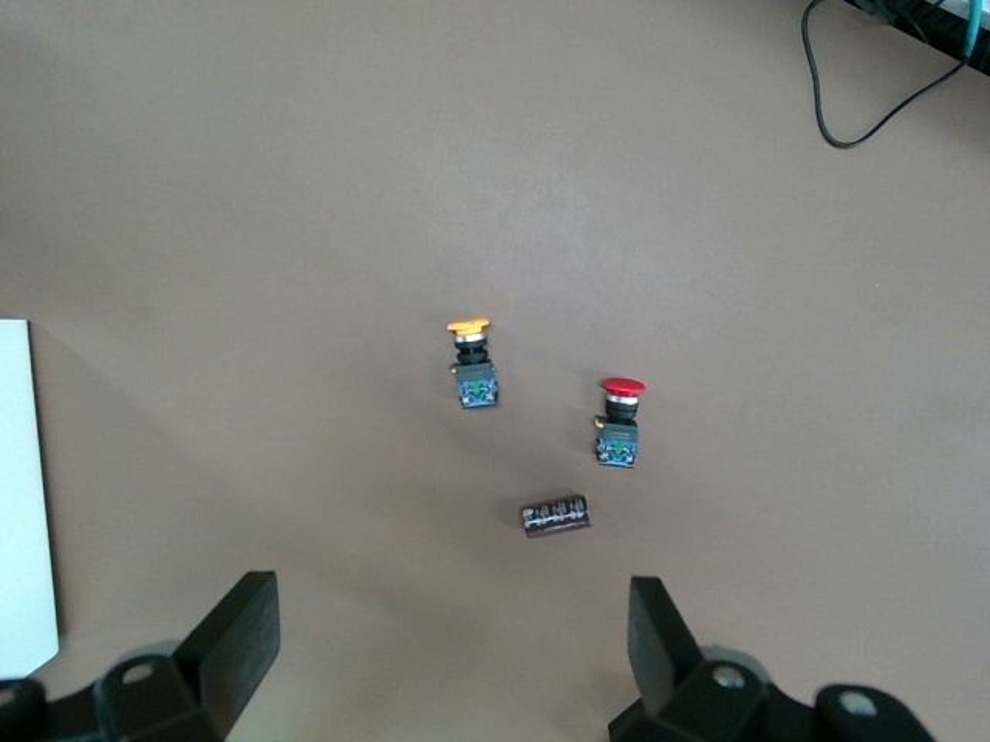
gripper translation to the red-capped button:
right: 12.9 cm / up: 0.3 cm / forward: 38.4 cm
